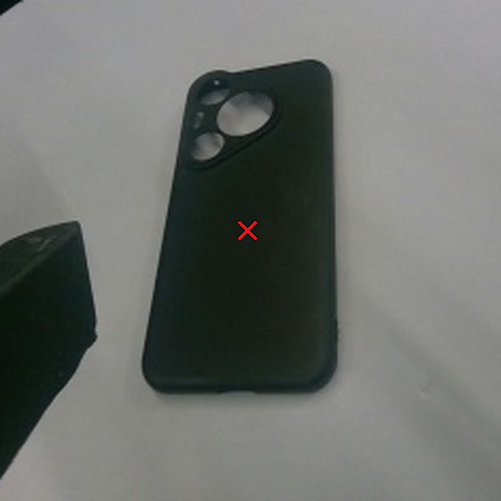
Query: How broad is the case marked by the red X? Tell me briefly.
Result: 7.6 centimeters or so.
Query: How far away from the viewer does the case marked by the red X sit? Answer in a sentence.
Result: It's 19.9 centimeters away.
